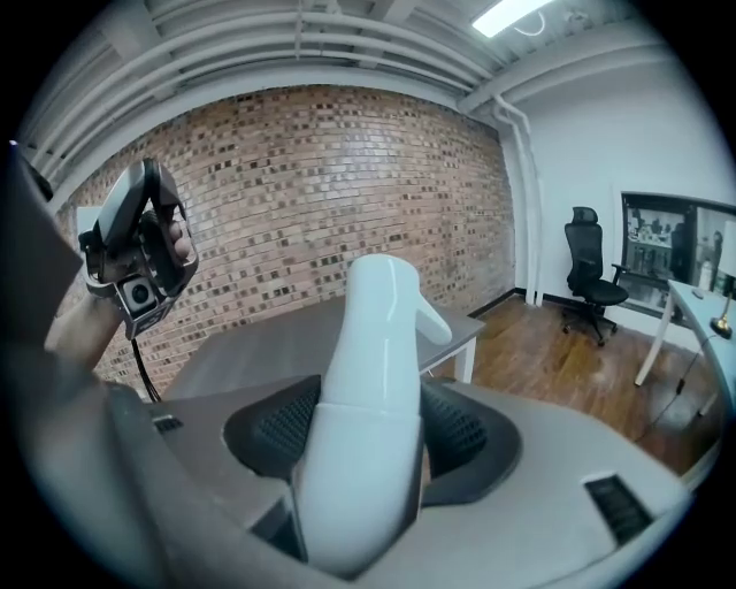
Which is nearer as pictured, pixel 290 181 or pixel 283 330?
pixel 283 330

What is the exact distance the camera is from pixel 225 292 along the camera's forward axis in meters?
0.920

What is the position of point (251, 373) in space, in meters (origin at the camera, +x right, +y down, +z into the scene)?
(-0.388, 0.273, 0.473)

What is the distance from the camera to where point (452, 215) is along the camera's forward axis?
1414 mm

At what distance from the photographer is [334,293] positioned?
3.879 ft

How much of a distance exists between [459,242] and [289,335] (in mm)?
1581

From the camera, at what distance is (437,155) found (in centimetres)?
124.3

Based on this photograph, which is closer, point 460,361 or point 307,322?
point 460,361

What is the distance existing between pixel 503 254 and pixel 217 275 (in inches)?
110.05

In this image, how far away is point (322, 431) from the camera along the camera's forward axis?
0.221ft

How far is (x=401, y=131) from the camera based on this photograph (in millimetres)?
1089

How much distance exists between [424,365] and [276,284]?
98.6 centimetres

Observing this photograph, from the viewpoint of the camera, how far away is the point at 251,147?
781mm

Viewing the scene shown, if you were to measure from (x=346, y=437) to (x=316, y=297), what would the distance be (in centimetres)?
113.5

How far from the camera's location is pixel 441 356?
444 millimetres

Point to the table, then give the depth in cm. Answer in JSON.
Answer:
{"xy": [286, 341], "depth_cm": 65.4}

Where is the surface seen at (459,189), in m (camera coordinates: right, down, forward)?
(0.844, -0.951, 1.389)

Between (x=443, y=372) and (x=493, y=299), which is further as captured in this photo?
(x=493, y=299)

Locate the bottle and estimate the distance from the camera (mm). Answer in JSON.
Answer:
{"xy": [375, 334], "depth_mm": 95}
